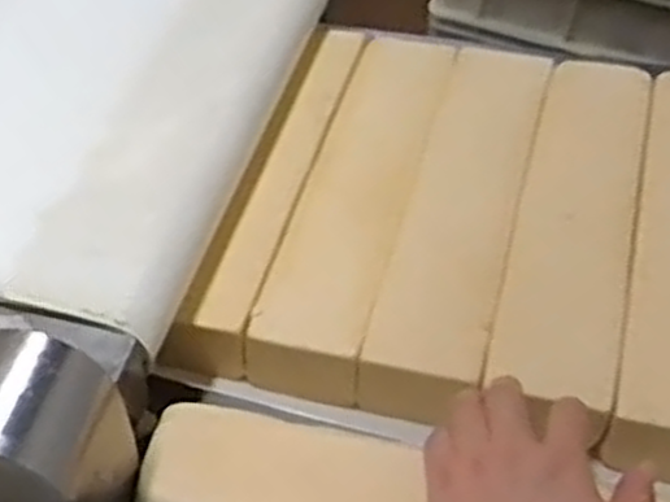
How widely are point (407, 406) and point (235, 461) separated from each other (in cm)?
13.6

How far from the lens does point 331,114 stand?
80.9cm

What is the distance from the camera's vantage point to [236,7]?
0.812 metres

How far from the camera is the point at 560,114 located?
2.649 ft

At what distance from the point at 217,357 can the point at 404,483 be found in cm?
18.1

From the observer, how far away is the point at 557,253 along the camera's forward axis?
0.717 meters

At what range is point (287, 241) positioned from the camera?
28.43 inches

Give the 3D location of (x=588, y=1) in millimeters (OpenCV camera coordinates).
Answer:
(368, -367, 1638)

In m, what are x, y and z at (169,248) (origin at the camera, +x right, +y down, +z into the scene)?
(-0.109, -0.001, 0.650)

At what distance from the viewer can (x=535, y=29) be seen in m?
1.696

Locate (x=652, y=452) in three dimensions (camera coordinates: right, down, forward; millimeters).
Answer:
(187, 123, 633)

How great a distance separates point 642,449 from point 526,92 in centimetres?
31.4

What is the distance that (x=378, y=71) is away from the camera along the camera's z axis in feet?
2.778

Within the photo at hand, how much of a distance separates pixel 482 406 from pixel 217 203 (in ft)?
0.777

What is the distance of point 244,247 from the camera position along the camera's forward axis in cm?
70.8

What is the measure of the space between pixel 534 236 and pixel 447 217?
0.061m

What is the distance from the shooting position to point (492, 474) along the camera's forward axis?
1.768 feet
